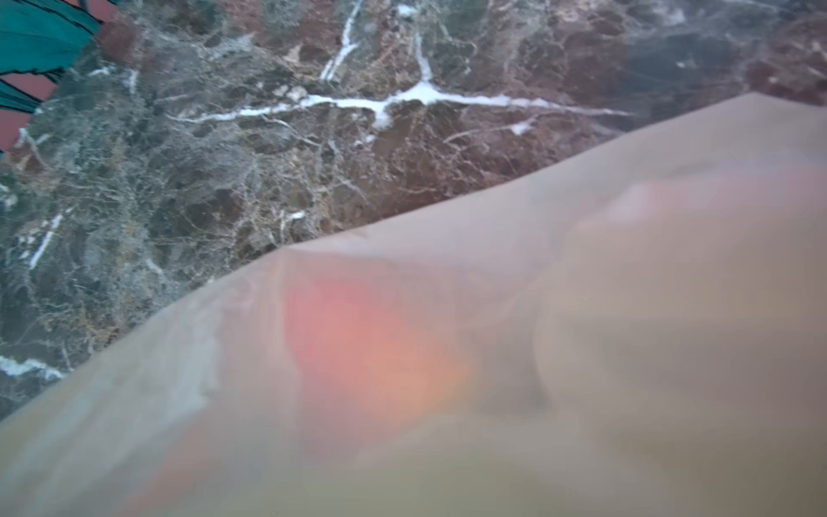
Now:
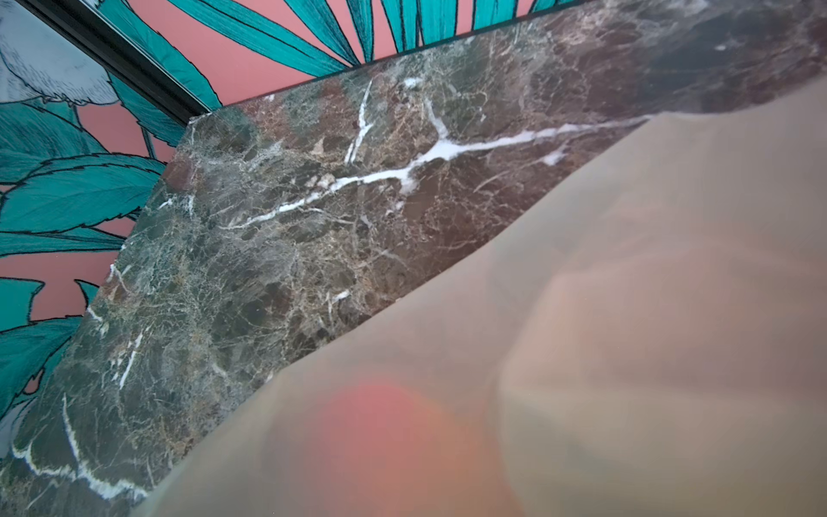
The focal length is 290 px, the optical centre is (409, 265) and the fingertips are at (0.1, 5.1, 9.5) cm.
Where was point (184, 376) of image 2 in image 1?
[113, 267]
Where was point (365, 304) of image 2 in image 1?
[319, 228]
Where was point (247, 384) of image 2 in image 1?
[184, 285]
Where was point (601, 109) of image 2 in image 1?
[572, 93]
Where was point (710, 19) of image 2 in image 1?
[681, 35]
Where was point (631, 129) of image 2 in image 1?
[591, 119]
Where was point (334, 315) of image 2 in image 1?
[285, 233]
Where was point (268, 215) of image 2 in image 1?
[227, 116]
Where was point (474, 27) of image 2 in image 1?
out of view
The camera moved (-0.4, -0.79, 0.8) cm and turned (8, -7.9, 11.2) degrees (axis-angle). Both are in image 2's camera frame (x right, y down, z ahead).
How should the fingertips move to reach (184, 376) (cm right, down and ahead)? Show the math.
In image 1: (113, 267)
Lens distortion: small, but non-square pixels can throw off triangulation
Depth by eye ≈ 19.3 cm
Right of the camera ≈ -15.0 cm
Down from the camera ≈ 6.9 cm
From the fingertips = (right, down, depth) - fingertips = (-15.0, 6.9, 19.3) - (0.1, 5.1, 9.5) = (-15.1, 1.8, 9.8) cm
Between the fingers? no
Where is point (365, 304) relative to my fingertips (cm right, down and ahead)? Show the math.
In image 1: (319, 228)
Lens distortion: small, but non-square pixels can throw off triangulation
Depth by eye ≈ 15.2 cm
Right of the camera = (x - centre x) · depth / focal length = (365 - 409) · 15.2 / 290 = -2.3 cm
Down from the camera = (y - centre y) · depth / focal length = (304 - 265) · 15.2 / 290 = 2.0 cm
From the fingertips = (right, down, depth) - fingertips = (-2.3, 2.0, 15.2) - (0.1, 5.1, 9.5) = (-2.4, -3.1, 5.7) cm
Between the fingers? no
